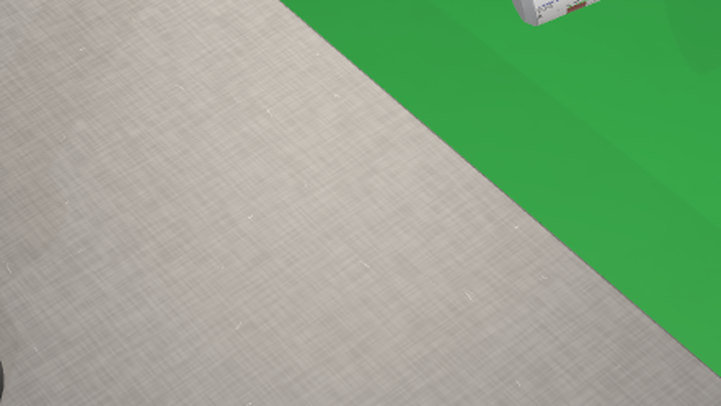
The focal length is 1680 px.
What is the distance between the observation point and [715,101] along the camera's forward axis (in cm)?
215.3

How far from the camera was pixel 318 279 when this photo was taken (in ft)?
2.71

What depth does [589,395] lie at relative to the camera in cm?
77.1

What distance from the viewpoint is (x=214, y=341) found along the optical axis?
803mm
